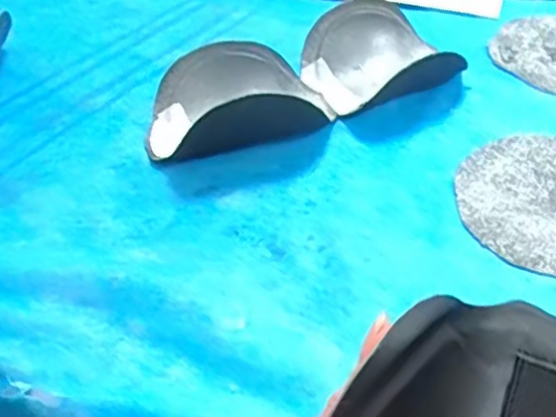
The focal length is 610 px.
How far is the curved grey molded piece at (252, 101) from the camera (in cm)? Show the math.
Edge pixels: (147, 155), (335, 115)
Physical size ≈ 14.4 cm
Size in pixels = √((335 − 147)² + (155 − 115)²) = 192 px
Depth = focal length × physical size / size in pixels = 610 × 14.4 / 192 = 45.8 cm
